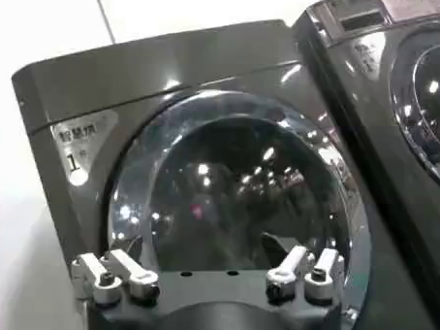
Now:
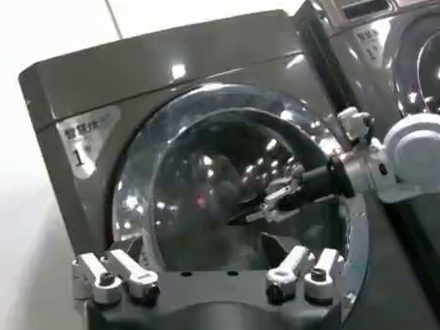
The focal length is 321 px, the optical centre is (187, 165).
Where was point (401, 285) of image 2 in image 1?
[403, 299]
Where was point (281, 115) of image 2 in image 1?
[280, 124]
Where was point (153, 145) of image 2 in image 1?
[150, 152]
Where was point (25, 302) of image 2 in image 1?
[9, 317]
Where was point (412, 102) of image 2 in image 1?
[408, 115]
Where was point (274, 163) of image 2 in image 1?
[271, 173]
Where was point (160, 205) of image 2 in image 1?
[155, 216]
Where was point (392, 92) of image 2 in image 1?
[389, 104]
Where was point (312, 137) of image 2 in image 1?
[311, 146]
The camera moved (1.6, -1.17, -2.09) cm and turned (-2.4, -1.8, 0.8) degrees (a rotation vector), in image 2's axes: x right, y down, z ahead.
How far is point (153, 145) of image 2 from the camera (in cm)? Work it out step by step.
Match in image 1: (150, 152)
Lens distortion: small
Corrected for the turn = (150, 152) rotated by (2.4, 1.8, -0.8) degrees = (160, 139)
Shift in x = 160 − 153 = 7 px, too small to triangulate
Depth ≈ 61.6 cm
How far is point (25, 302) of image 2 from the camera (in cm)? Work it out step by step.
Match in image 1: (9, 317)
Lens distortion: small
Corrected for the turn = (9, 317) rotated by (2.4, 1.8, -0.8) degrees = (27, 301)
Shift in x = 27 − 25 = 2 px, too small to triangulate
Depth ≈ 113.1 cm
